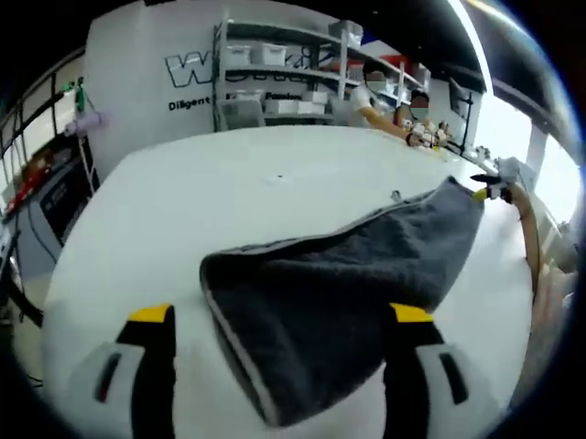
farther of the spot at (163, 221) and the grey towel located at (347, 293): The spot at (163, 221)
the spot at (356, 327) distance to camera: 0.131 metres
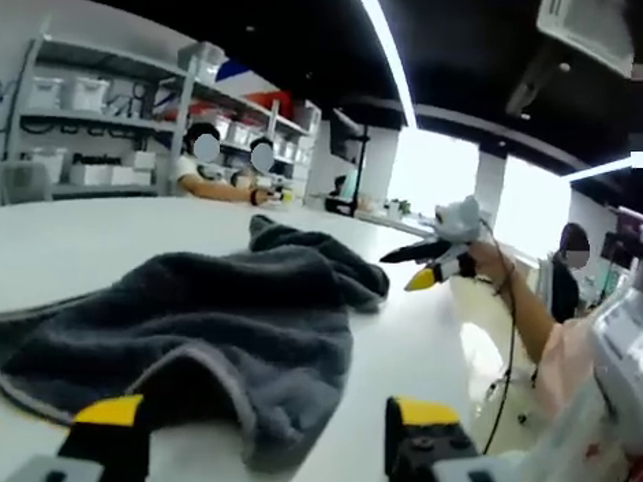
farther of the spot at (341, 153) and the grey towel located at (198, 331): The spot at (341, 153)
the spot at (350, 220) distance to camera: 1.638 metres
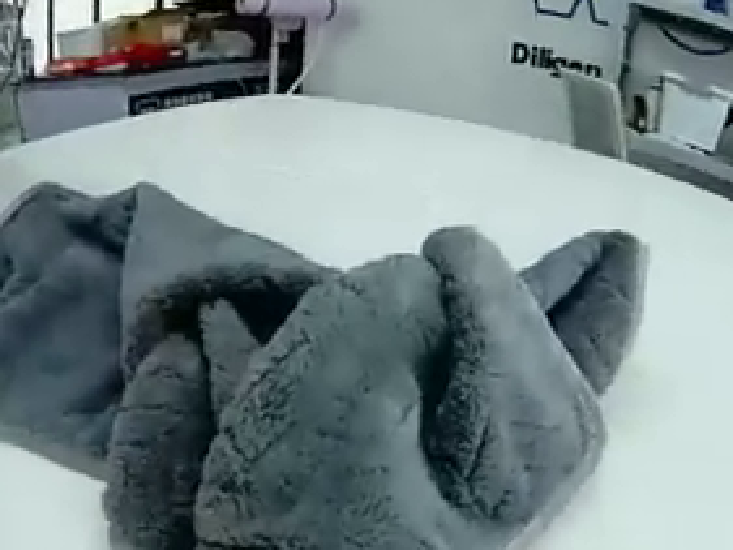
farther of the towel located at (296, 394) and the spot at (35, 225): The spot at (35, 225)
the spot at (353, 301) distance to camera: 0.183 metres
